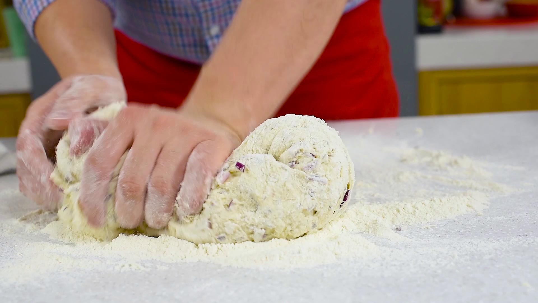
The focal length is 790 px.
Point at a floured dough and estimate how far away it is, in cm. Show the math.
Position in the image: (244, 187)
Opposite edges: (63, 202), (354, 174)
Size in the image = √((354 - 63)² + (202 - 174)²) = 292 px
Real size ≈ 29.0 cm
Depth = focal length × real size / size in the image = 790 × 29.0 / 292 = 78.5 cm
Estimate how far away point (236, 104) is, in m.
0.866
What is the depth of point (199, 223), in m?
0.780
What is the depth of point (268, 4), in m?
0.892
